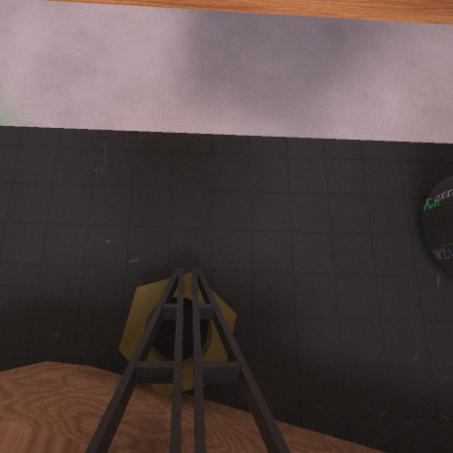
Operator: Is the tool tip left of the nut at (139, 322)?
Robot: no
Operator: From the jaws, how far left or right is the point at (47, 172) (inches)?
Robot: left by 2.6 in
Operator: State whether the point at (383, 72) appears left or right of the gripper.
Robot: right
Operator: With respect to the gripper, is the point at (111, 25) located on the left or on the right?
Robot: left
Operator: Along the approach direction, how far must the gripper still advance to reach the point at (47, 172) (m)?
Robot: 0.049 m
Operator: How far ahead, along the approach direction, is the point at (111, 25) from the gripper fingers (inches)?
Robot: 3.9 in
